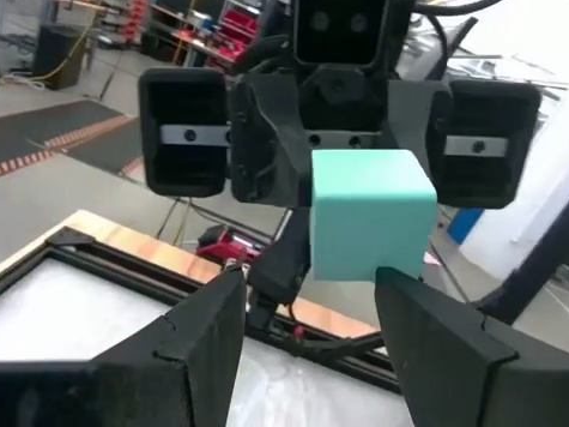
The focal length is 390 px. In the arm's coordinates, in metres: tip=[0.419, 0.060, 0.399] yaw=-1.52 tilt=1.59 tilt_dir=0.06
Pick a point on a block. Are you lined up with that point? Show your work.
Block: pixel (370, 211)
Spot straight below the gripper: (313, 282)
Gap right in the image ~ 0.003 m
Gap up in the image ~ -0.009 m, after correcting for the viewing angle (in raw pixels, the point is above the landing spot)
Image right, in the arm's axes = (cos(yaw), sin(yaw)) = (cos(-1.52), sin(-1.52)) = (0.051, -0.999)
Image up, in the arm's axes = (-sin(yaw), cos(yaw)) = (0.999, 0.051)
Move = gap right * image right + gap up * image up = 0.003 * (0.051, -0.999) + (-0.009) * (0.999, 0.051) = (-0.009, -0.003) m
Goal = tip + move = (0.419, 0.060) + (-0.009, -0.003) = (0.410, 0.057) m
Length of the move = sqrt((-0.009)**2 + (-0.003)**2) = 0.009 m
Lined up (within 0.02 m)? 0.009 < 0.02, so yes
